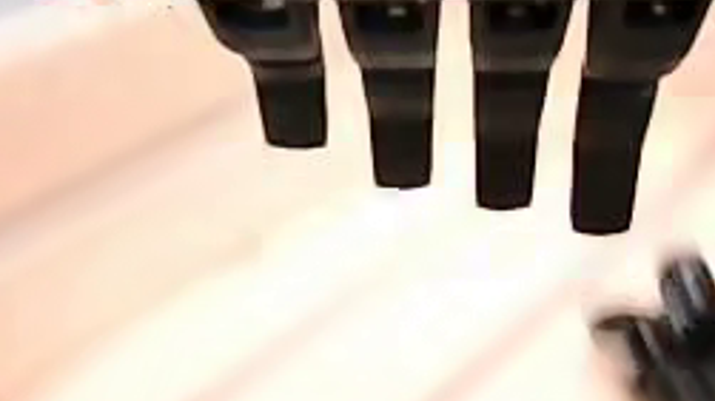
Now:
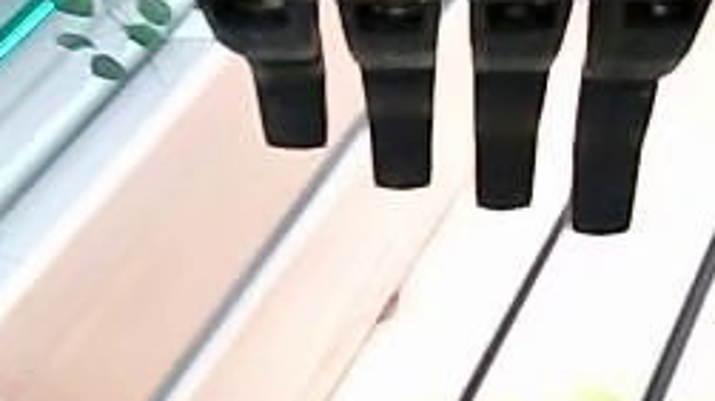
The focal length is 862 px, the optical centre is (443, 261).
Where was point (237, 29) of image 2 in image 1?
on the gripper
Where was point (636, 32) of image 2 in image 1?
on the gripper
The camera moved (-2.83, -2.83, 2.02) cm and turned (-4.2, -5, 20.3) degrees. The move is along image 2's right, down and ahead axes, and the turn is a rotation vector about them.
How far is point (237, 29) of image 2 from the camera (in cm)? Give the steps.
In image 1: it moves with the camera, so can't triangulate
Depth ≈ 11.0 cm
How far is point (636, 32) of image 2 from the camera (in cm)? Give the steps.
In image 1: it moves with the camera, so can't triangulate
Depth ≈ 10.2 cm
